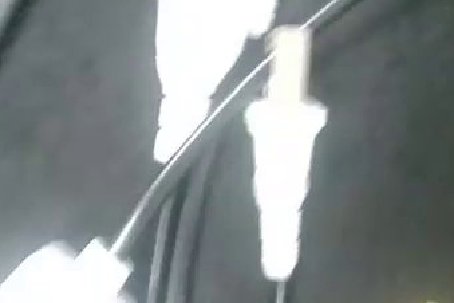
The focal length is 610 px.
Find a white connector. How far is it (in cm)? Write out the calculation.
Position in the image: (287, 121)
Opposite edges: (261, 236), (303, 30)
Span in pixels = √((303 − 261)² + (236 − 30)²) = 210 px
True span ≈ 4.7 cm
Distance = focal length × true span / span in pixels = 610 × 4.7 / 210 = 13.7 cm
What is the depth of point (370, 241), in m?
0.144
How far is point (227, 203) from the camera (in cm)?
14.3
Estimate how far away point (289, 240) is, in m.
0.144
